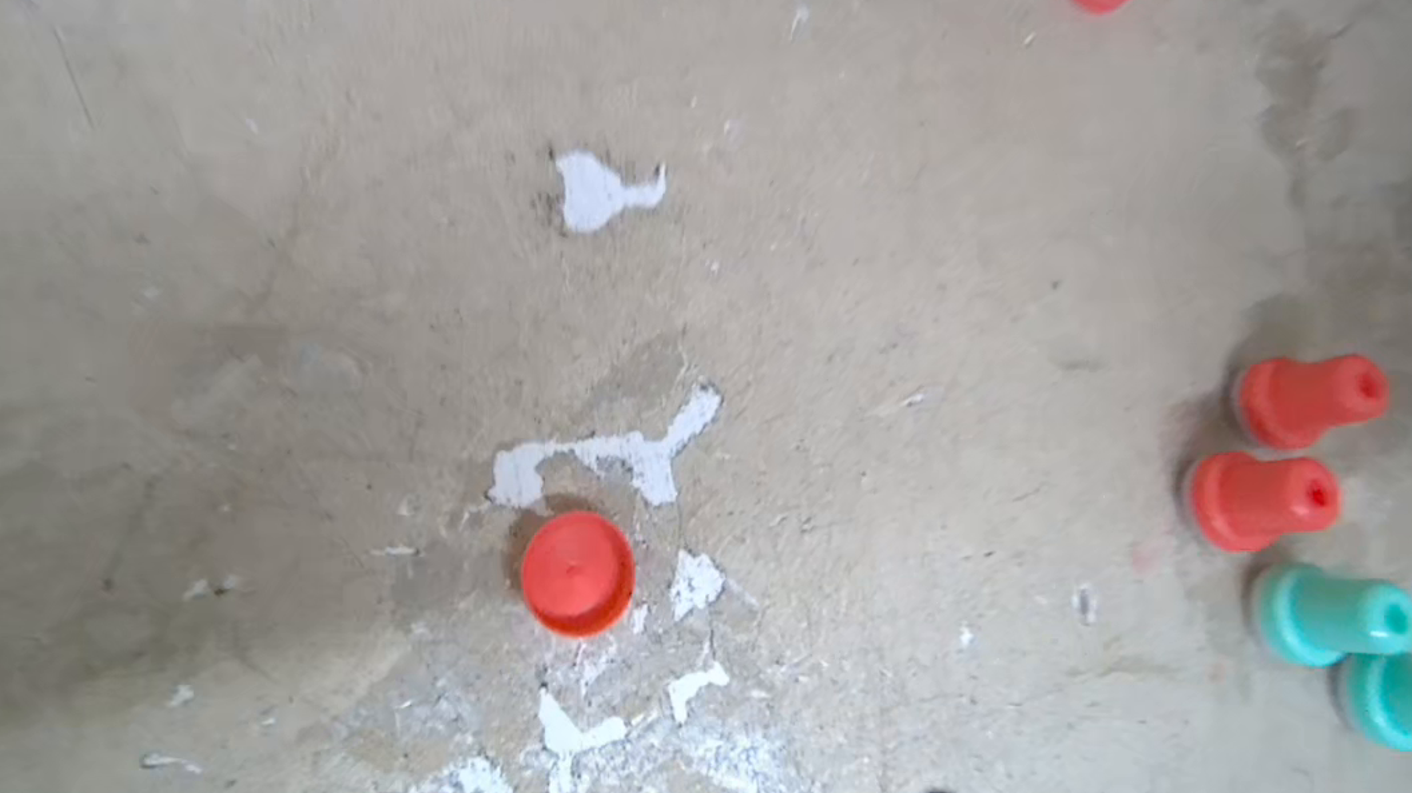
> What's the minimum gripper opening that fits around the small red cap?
About 2.7 centimetres
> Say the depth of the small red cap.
About 21.2 centimetres
